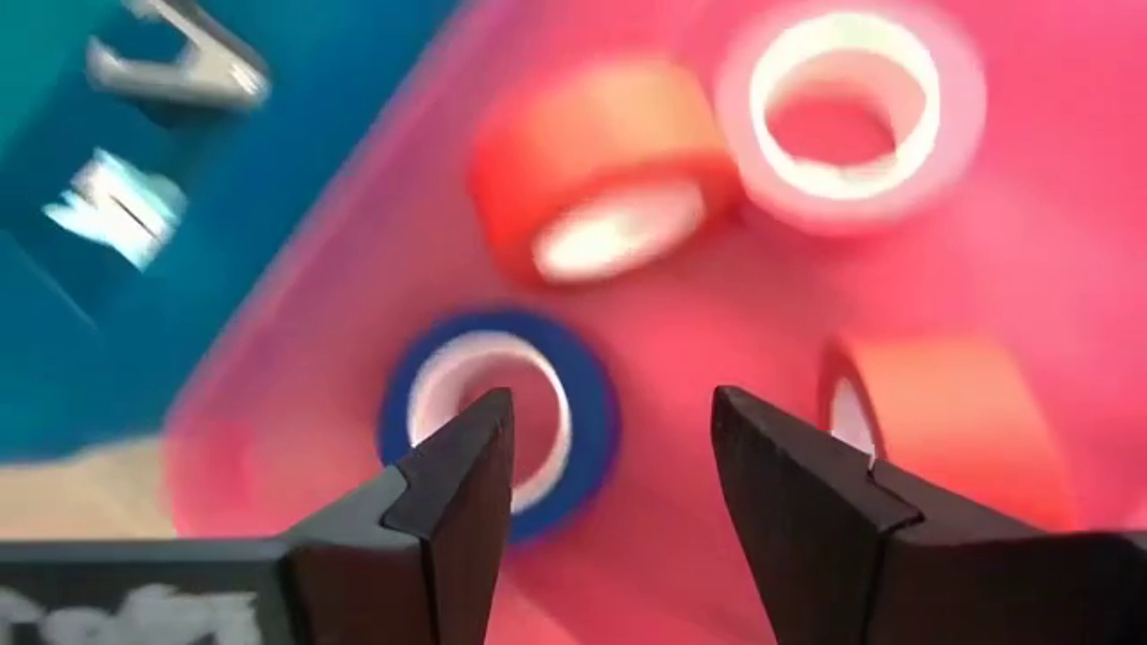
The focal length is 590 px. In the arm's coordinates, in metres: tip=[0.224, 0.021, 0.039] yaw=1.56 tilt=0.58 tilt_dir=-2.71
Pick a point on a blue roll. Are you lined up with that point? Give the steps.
Blue roll: pixel (590, 423)
Going straight down, the gripper lands at: (665, 419)
Gap right in the picture ≈ -0.018 m
Gap up in the picture ≈ -0.001 m
Picture right, in the arm's axes = (cos(yaw), sin(yaw)) = (cos(1.56), sin(1.56)) = (0.011, 1.000)
Picture up, in the arm's axes = (-sin(yaw), cos(yaw)) = (-1.000, 0.011)
Move = gap right × picture right + gap up × picture up = -0.018 × (0.011, 1.000) + (-0.001) × (-1.000, 0.011) = (0.001, -0.018) m
Target = tip + move = (0.224, 0.021) + (0.001, -0.018) = (0.225, 0.003) m
Length of the move = √(0.001² + (-0.018)²) = 0.018 m
Lined up (within 0.02 m)? 0.018 < 0.02, so yes
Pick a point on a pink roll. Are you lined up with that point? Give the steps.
Pink roll: pixel (843, 104)
Going straight down, the gripper lands at: (665, 419)
Gap right in the picture ≈ 0.052 m
Gap up in the picture ≈ 0.087 m
Picture right, in the arm's axes = (cos(yaw), sin(yaw)) = (cos(1.56), sin(1.56)) = (0.011, 1.000)
Picture up, in the arm's axes = (-sin(yaw), cos(yaw)) = (-1.000, 0.011)
Move = gap right × picture right + gap up × picture up = 0.052 × (0.011, 1.000) + 0.087 × (-1.000, 0.011) = (-0.086, 0.053) m
Target = tip + move = (0.224, 0.021) + (-0.086, 0.053) = (0.138, 0.074) m
Length of the move = √((-0.086)² + 0.053²) = 0.101 m
Lined up (within 0.02 m)? 0.101 ≥ 0.02, so no
